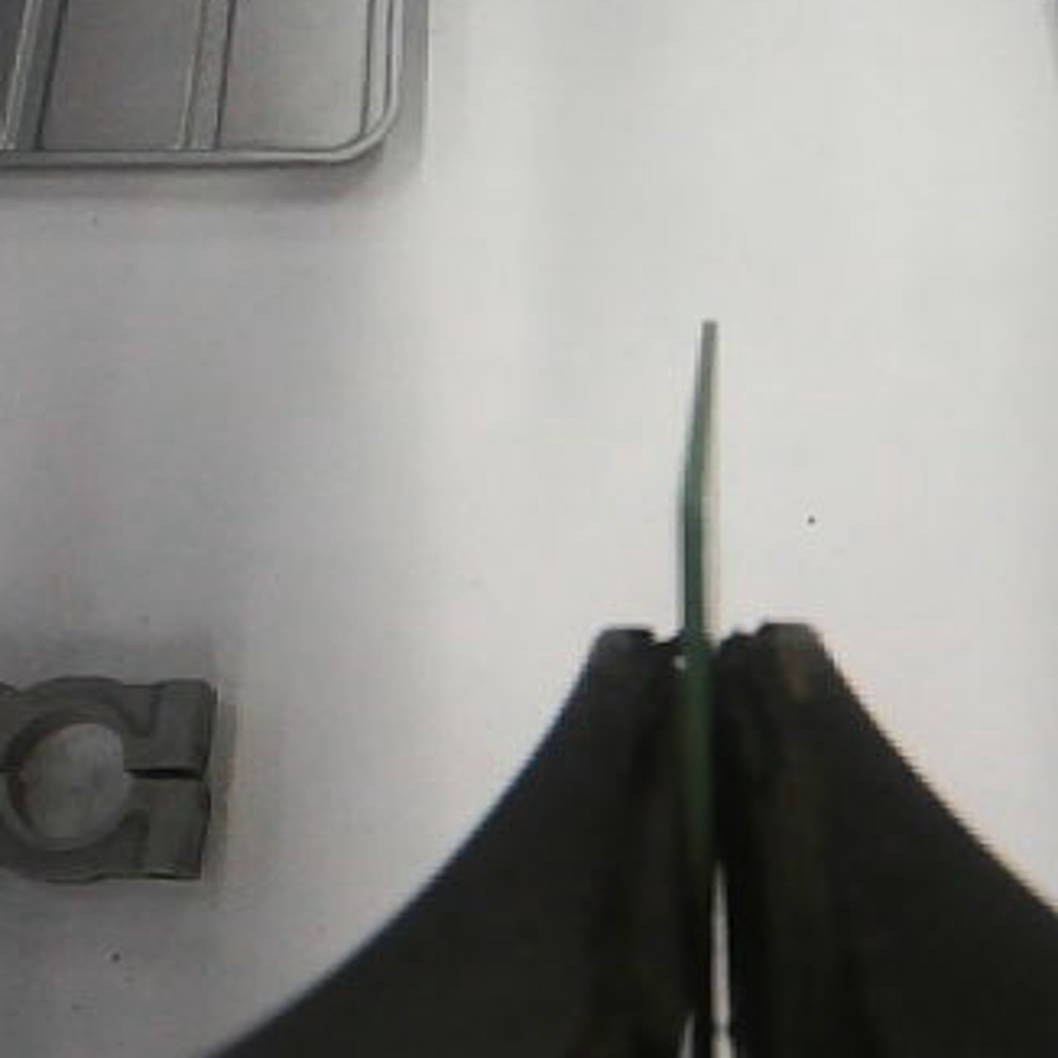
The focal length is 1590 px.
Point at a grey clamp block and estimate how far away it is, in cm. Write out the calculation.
Location: (150, 832)
Edge pixels: (73, 679), (73, 877)
Apparent size = 877 - 679 = 198 px
True size ~ 4.0 cm
Distance from the camera = focal length * true size / apparent size = 1590 * 4.0 / 198 = 32.1 cm
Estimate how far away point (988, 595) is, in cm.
35.7
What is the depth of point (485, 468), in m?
0.367
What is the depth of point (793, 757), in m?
0.095
